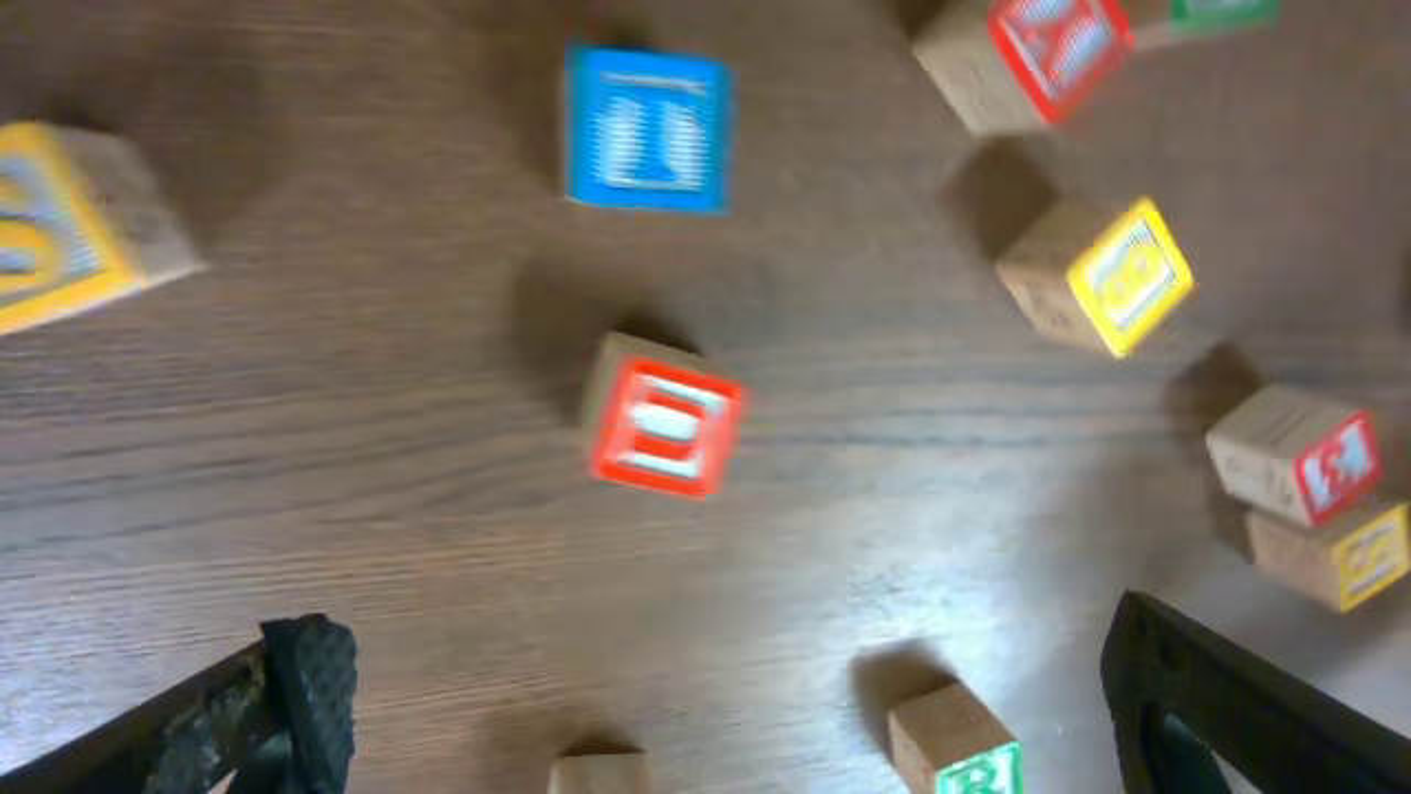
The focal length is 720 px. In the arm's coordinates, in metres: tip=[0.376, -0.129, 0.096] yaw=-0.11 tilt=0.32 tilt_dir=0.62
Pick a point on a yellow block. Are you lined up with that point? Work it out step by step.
Yellow block: at (1096, 279)
Going straight down, the gripper lands at: (624, 466)
Gap right in the picture ≈ 0.124 m
Gap up in the picture ≈ 0.043 m
Picture right, in the arm's axes = (cos(yaw), sin(yaw)) = (cos(-0.11), sin(-0.11)) = (0.994, -0.110)
Picture up, in the arm's axes = (-sin(yaw), cos(yaw)) = (0.110, 0.994)
Move = gap right * picture right + gap up * picture up = 0.124 * (0.994, -0.110) + 0.043 * (0.110, 0.994) = (0.128, 0.029) m
Target = tip + move = (0.376, -0.129) + (0.128, 0.029) = (0.504, -0.100) m
Length of the move = sqrt(0.128^2 + 0.029^2) = 0.131 m
Lined up (within 0.02 m)? 0.131 >= 0.02, so no
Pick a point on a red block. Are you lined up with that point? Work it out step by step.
Red block: at (660, 426)
Going straight down, the gripper lands at: (624, 466)
Gap right in the picture ≈ 0.009 m
Gap up in the picture ≈ 0.009 m
Picture right, in the arm's axes = (cos(yaw), sin(yaw)) = (cos(-0.11), sin(-0.11)) = (0.994, -0.110)
Picture up, in the arm's axes = (-sin(yaw), cos(yaw)) = (0.110, 0.994)
Move = gap right * picture right + gap up * picture up = 0.009 * (0.994, -0.110) + 0.009 * (0.110, 0.994) = (0.010, 0.008) m
Target = tip + move = (0.376, -0.129) + (0.010, 0.008) = (0.386, -0.121) m
Length of the move = sqrt(0.010^2 + 0.008^2) = 0.013 m
Lined up (within 0.02 m)? 0.013 < 0.02, so yes
